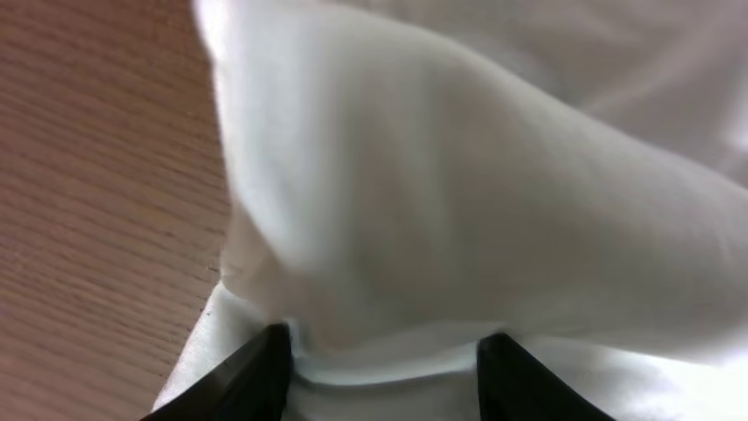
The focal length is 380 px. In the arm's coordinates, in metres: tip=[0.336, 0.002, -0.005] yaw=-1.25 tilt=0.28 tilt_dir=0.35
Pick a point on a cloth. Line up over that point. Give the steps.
Cloth: pixel (486, 168)
Where the gripper would land: (374, 335)
Offset right in the image: about 0.027 m
Offset up in the image: about 0.045 m
Image right, in the arm's axes = (cos(yaw), sin(yaw)) = (cos(-1.25), sin(-1.25)) = (0.315, -0.949)
Image up, in the arm's axes = (-sin(yaw), cos(yaw)) = (0.949, 0.315)
Move = offset right * image right + offset up * image up = 0.027 * (0.315, -0.949) + 0.045 * (0.949, 0.315) = (0.051, -0.011) m
Target = tip + move = (0.336, 0.002) + (0.051, -0.011) = (0.387, -0.009) m
Distance to move = sqrt(0.051^2 + (-0.011)^2) = 0.052 m
Lined up to begin with (within 0.02 m)? 0.052 >= 0.02, so no
